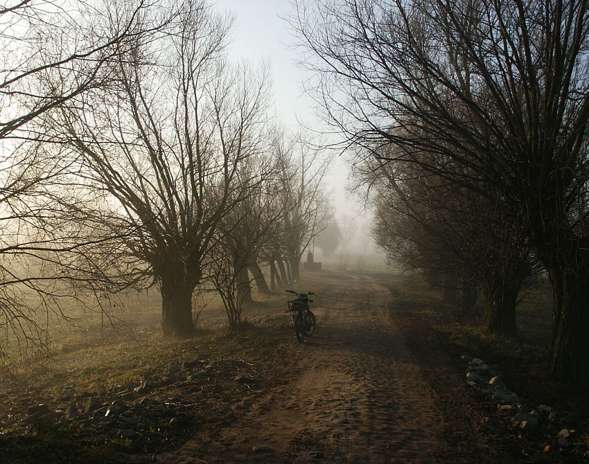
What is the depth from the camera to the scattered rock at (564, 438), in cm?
472.7
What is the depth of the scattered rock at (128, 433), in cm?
451.6
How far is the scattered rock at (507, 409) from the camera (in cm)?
556.2
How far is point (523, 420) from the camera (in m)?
5.090
